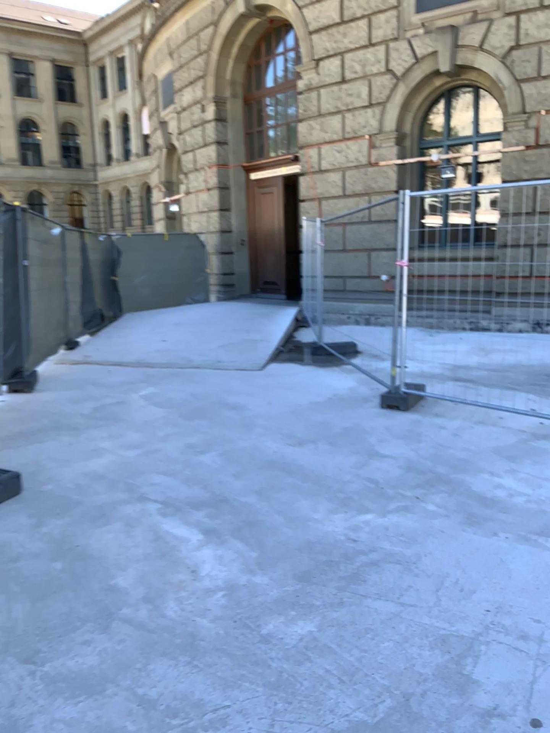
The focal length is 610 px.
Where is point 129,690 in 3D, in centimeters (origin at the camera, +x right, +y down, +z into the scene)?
(-49, 107, 202)

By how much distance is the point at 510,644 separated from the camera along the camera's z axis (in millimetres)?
2236

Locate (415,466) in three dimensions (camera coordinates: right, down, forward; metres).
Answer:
(0.94, 0.69, 4.14)

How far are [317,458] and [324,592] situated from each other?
1.77 m

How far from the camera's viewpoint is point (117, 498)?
3.62 meters

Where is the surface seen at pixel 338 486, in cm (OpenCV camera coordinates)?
(38, 76, 380)

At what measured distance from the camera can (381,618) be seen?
240 cm

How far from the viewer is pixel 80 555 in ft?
9.61

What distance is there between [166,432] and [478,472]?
2397mm

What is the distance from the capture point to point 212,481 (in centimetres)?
389

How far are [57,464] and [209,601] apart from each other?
2.11 meters

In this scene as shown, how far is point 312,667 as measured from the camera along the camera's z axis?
6.95 ft

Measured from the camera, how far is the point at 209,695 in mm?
1986

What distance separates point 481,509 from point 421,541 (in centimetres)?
58

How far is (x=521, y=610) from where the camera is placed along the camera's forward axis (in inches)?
96.3

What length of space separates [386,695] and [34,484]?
8.77 feet

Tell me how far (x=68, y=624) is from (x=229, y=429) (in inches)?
106

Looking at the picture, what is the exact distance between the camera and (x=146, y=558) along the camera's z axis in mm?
2895
